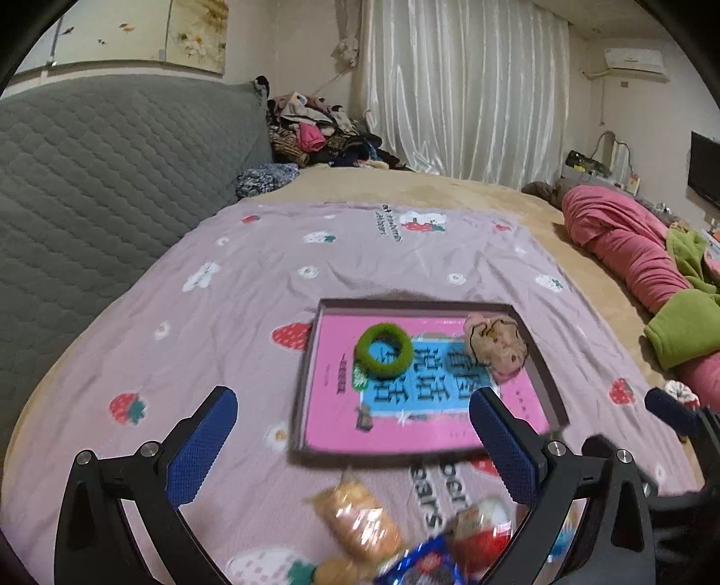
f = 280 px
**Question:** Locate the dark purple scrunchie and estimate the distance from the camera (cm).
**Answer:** not in this picture

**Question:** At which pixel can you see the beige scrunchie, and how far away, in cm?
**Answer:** (495, 348), 31.5 cm

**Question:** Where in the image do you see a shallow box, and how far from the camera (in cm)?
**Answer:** (546, 386), 28.8 cm

